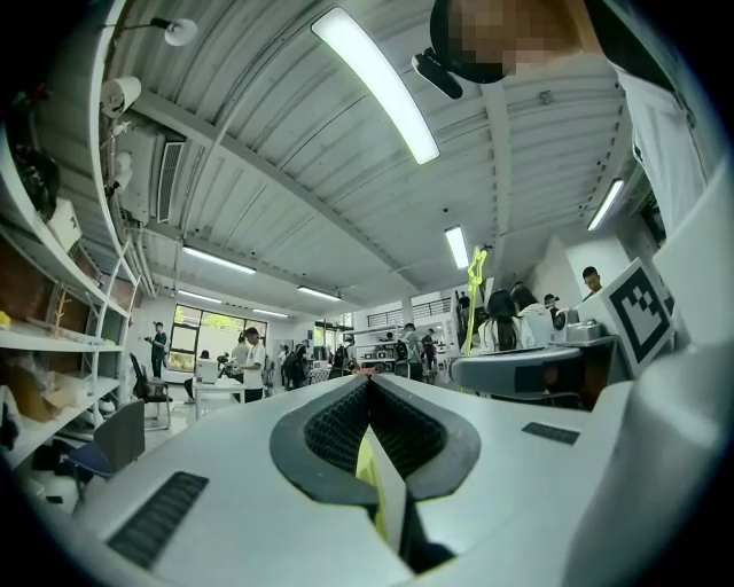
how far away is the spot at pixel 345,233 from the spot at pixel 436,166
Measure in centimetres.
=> 143
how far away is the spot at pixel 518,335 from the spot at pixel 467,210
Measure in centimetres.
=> 199
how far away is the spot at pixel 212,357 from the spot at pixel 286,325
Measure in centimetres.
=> 275
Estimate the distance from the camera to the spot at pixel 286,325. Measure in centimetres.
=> 612
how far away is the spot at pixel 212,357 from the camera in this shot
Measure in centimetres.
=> 405
